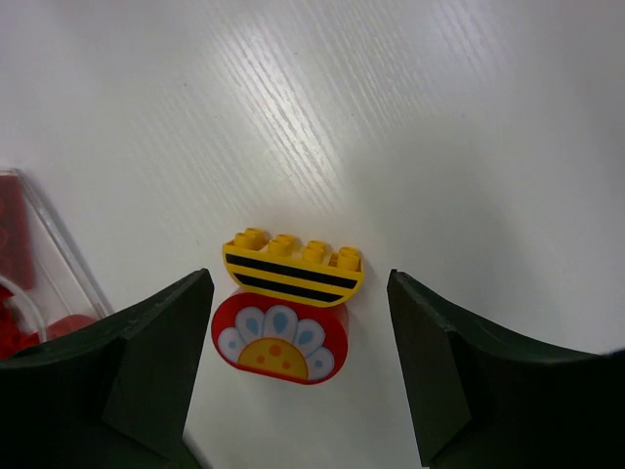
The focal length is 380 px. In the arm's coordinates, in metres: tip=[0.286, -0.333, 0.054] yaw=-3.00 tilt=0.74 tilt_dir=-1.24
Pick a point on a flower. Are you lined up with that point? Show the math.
Flower: at (281, 340)
Where the gripper would land if lowered vertically: (307, 271)
Gap right in the image: about -0.012 m
Gap up in the image: about -0.033 m
Image right, in the arm's axes = (cos(yaw), sin(yaw)) = (cos(-3.00), sin(-3.00)) = (-0.990, -0.141)
Image up, in the arm's axes = (-sin(yaw), cos(yaw)) = (0.141, -0.990)
Move = gap right * image right + gap up * image up = -0.012 * (-0.990, -0.141) + (-0.033) * (0.141, -0.990) = (0.007, 0.034) m
New position = tip + move = (0.286, -0.333) + (0.007, 0.034) = (0.293, -0.299) m
Distance to move = sqrt(0.007^2 + 0.034^2) = 0.035 m
Lined up (within 0.02 m)? 0.035 >= 0.02, so no
